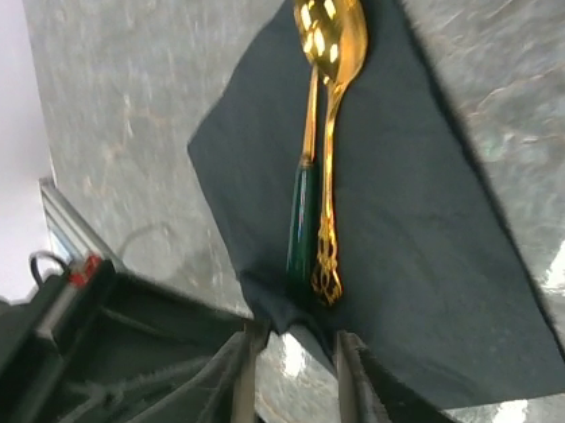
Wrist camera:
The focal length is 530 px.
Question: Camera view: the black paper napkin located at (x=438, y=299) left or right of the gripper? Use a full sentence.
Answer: The black paper napkin located at (x=438, y=299) is positioned to the gripper's right.

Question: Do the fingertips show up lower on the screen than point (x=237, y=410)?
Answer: No.

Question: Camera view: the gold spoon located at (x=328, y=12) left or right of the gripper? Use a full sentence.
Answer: The gold spoon located at (x=328, y=12) is positioned to the gripper's right.

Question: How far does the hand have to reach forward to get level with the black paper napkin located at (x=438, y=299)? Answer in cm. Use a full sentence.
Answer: The forward offset of the black paper napkin located at (x=438, y=299) from the gripper's fingertips along the gripper's pointing direction is 5.1 cm.

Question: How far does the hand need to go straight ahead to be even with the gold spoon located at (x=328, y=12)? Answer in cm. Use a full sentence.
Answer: The approach-axis offset between the TCP and the gold spoon located at (x=328, y=12) is 12.7 cm.

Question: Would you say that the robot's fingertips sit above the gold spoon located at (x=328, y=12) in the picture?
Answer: No.

